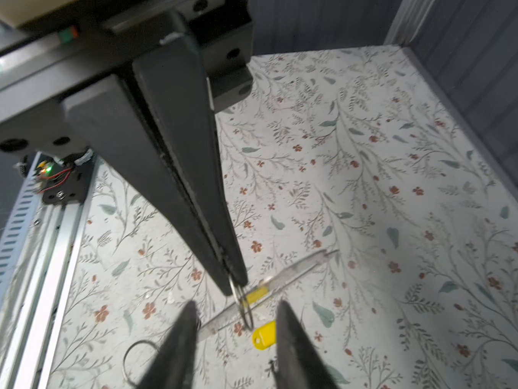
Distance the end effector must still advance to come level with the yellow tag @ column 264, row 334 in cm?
14.3 centimetres.
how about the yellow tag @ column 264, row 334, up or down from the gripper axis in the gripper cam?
Down.
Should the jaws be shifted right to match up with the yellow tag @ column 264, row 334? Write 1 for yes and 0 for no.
1
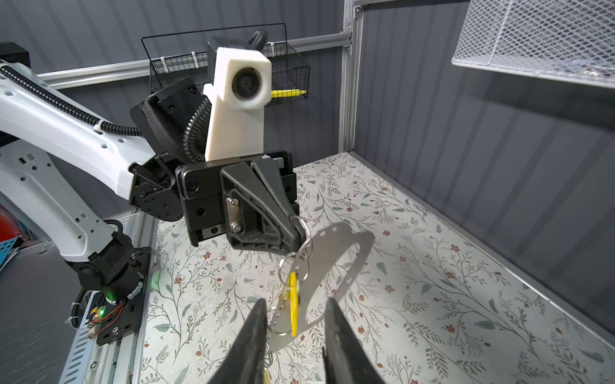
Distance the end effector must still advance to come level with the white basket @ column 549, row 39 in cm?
24.6 centimetres.
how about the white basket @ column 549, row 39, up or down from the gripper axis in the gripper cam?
Up.
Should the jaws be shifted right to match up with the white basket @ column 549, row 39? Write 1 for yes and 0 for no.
1
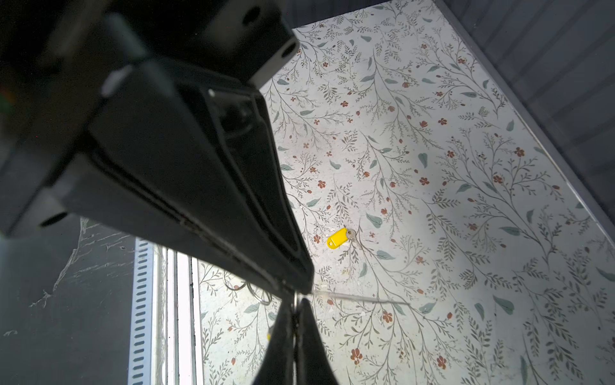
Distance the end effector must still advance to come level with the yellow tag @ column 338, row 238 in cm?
25.8 centimetres.
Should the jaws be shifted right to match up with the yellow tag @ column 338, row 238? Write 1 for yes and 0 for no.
1
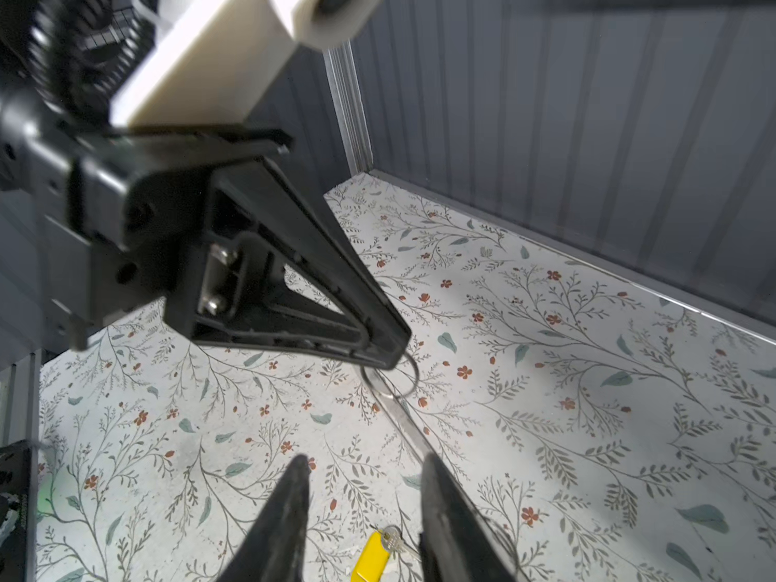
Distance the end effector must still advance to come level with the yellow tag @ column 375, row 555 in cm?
10.8 centimetres.
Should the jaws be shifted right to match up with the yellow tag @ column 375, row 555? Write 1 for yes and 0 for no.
1
